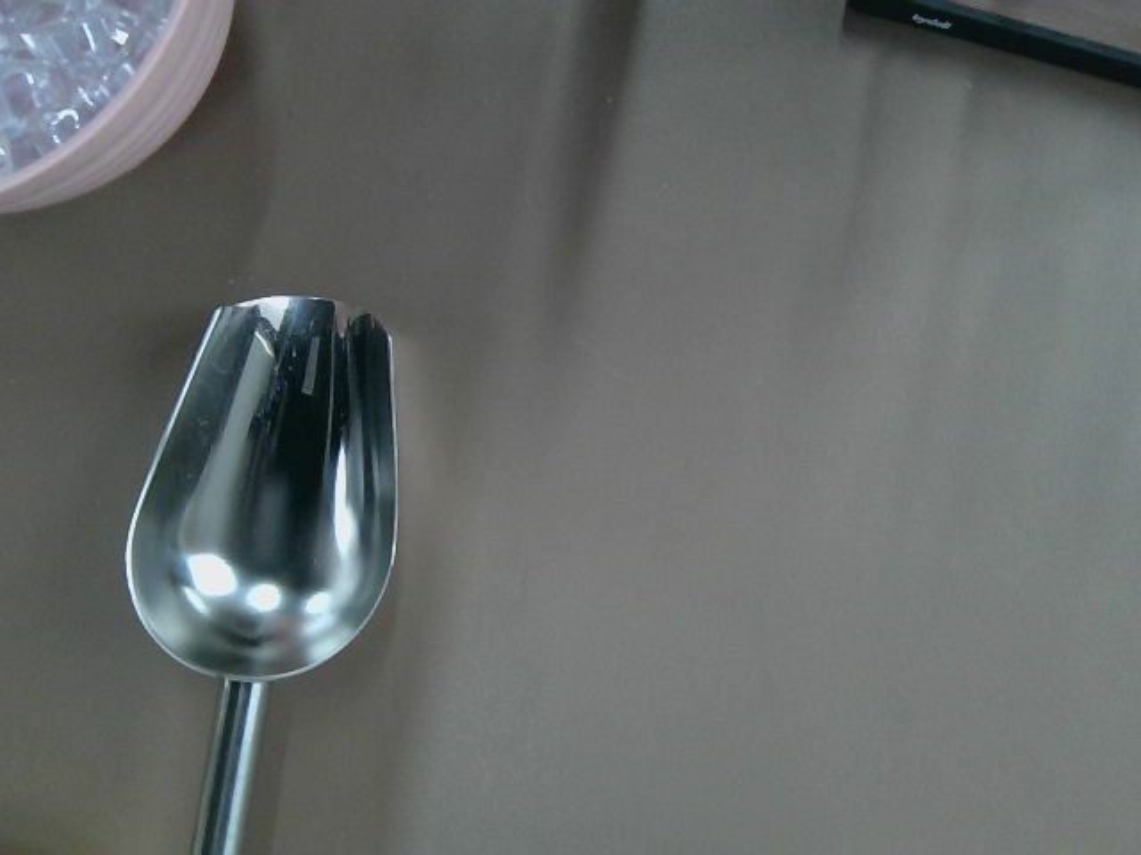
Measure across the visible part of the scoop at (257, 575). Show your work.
True size ≈ 9.4 cm
Edge pixels: (130, 528), (369, 617)
Apparent size = √((369 − 130)² + (617 − 528)²) = 255 px
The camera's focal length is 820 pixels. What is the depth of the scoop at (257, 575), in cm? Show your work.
Depth = focal length × true size / apparent size = 820 × 9.4 / 255 = 30.2 cm
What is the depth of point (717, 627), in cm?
34.2
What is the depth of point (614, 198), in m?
0.337
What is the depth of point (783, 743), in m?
0.344
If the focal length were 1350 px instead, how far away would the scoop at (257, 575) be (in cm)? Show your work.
Depth = focal length × true size / apparent size = 1350 × 9.4 / 255 = 49.8 cm
